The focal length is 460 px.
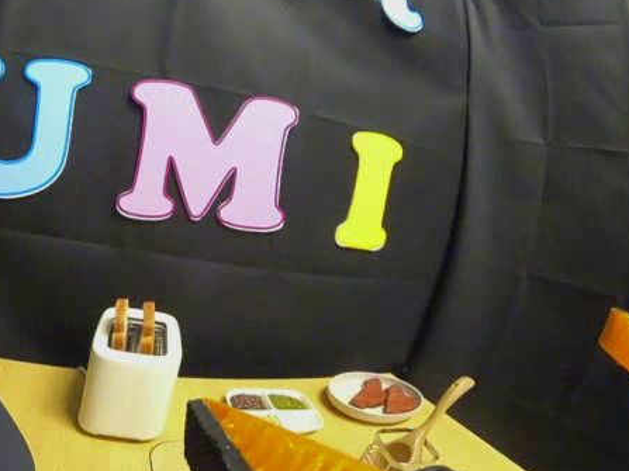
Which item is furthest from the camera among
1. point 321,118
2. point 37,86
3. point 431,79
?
point 431,79

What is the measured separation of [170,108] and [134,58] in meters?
0.133

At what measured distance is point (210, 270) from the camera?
0.835 m

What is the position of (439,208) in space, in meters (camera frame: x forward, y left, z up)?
(1.117, -0.328, 0.067)

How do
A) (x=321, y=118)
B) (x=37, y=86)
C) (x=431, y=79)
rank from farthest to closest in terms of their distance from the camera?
1. (x=431, y=79)
2. (x=321, y=118)
3. (x=37, y=86)

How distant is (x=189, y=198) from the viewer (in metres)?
0.804

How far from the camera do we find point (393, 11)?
1.049 m

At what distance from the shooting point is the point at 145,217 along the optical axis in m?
0.771

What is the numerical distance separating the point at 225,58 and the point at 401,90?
454 mm

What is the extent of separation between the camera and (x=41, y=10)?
63.5 centimetres

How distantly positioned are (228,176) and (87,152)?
0.889 ft

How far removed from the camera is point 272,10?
0.873m

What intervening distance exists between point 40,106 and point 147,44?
251 millimetres

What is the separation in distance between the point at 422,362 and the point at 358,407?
0.414 m

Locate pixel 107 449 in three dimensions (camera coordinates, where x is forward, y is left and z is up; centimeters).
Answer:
(49.9, 23.8, -33.5)

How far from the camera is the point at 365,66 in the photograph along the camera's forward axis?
991 millimetres

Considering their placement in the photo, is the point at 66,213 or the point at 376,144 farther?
the point at 376,144

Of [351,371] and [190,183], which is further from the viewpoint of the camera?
[351,371]

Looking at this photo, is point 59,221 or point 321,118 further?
point 321,118

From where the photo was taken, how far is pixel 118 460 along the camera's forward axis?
484 mm

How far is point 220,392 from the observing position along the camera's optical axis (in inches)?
30.08

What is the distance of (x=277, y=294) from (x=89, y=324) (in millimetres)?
376

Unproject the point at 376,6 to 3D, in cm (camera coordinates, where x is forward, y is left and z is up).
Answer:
(102.0, -22.5, 62.4)
